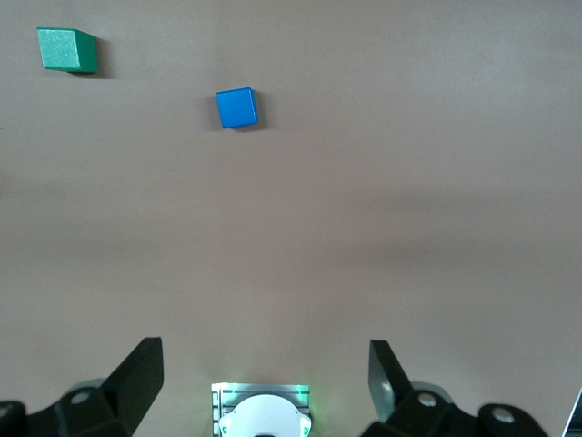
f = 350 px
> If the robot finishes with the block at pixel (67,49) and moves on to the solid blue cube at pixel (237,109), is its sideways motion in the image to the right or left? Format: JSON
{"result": "right"}
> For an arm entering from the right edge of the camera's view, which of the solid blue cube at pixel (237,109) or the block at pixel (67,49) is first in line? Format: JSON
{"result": "the solid blue cube"}
